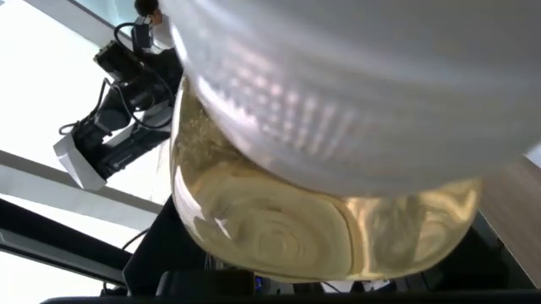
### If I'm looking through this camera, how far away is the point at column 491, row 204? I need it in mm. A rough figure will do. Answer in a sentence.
The point at column 491, row 204 sits about 388 millimeters away.

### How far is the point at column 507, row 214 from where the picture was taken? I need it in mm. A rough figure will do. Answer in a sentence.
The depth is 369 millimeters.

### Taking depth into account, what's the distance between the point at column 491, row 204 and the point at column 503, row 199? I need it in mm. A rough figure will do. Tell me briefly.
Estimated: 15 millimeters.

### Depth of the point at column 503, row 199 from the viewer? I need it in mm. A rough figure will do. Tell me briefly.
Estimated at 379 millimeters.

